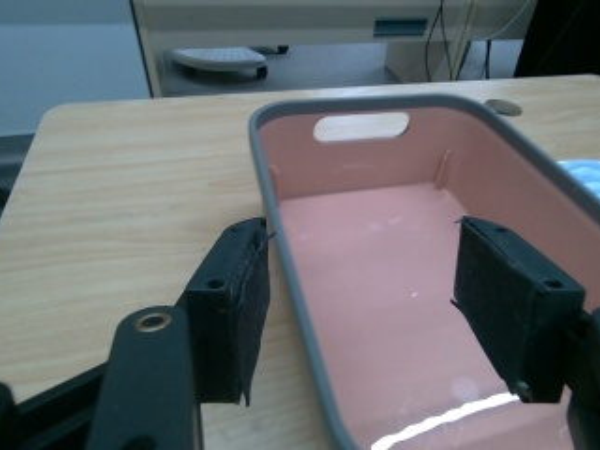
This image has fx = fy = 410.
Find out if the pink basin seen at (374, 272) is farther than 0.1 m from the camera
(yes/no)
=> Yes.
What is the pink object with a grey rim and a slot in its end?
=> It is an open plastic bin with a handle hole.
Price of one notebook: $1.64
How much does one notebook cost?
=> $1.64
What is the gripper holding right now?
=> Nothing
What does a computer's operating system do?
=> It manages the computer's hardware and lets other programs run on it.
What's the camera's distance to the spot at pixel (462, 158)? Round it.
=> About 0.35 m.
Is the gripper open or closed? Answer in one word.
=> Open
